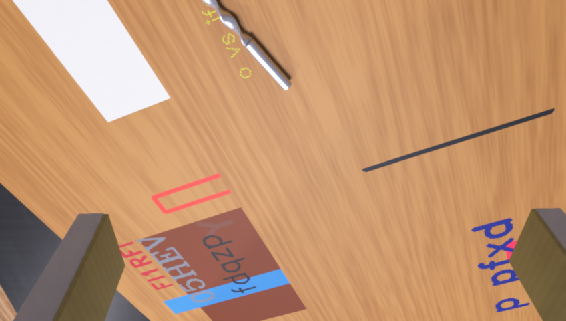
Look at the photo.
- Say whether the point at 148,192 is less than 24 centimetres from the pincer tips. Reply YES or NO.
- YES.
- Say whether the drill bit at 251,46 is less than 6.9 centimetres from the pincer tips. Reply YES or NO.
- NO.
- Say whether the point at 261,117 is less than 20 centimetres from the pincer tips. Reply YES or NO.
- YES.
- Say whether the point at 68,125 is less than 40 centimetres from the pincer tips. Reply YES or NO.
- YES.
